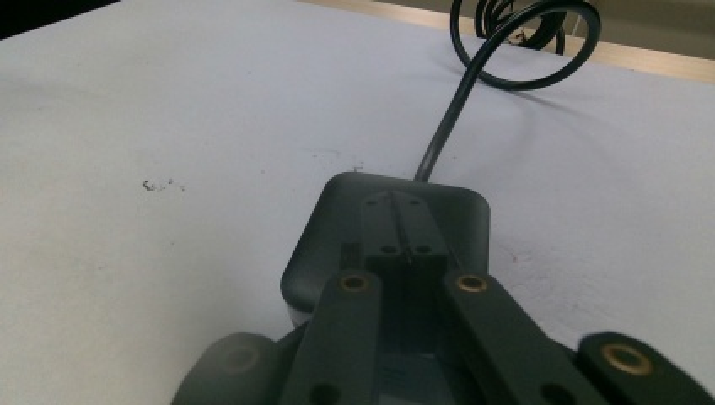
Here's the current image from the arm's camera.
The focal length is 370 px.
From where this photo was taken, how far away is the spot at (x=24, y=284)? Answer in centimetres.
18.1 centimetres
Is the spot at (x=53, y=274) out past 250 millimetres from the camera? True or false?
false
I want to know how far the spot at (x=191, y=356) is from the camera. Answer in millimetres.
151 millimetres
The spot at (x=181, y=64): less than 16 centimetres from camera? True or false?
false
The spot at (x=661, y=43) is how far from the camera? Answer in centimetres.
109.7 centimetres
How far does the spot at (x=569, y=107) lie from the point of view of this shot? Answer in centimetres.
26.3 centimetres
